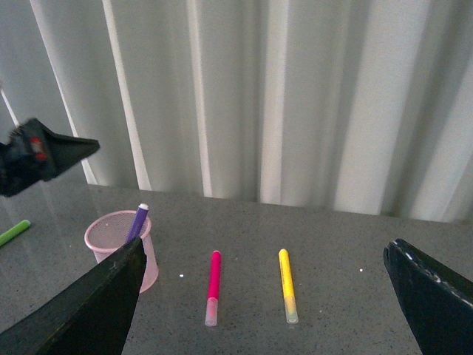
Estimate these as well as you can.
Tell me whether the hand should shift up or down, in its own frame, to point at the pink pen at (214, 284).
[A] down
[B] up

A

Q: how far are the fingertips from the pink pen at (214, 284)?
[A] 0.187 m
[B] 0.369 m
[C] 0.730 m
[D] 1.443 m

B

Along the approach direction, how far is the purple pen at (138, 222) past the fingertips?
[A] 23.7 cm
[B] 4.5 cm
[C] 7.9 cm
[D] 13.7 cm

A

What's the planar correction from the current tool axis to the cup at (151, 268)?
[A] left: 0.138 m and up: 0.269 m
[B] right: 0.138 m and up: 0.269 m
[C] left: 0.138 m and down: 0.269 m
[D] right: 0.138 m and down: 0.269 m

C

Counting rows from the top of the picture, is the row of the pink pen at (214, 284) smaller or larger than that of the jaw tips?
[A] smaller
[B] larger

B

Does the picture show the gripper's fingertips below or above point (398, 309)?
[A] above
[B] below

A

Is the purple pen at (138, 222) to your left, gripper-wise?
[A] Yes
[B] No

A

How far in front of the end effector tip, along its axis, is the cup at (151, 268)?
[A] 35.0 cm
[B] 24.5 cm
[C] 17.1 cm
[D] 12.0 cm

B

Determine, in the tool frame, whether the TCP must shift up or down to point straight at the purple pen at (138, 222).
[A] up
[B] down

B

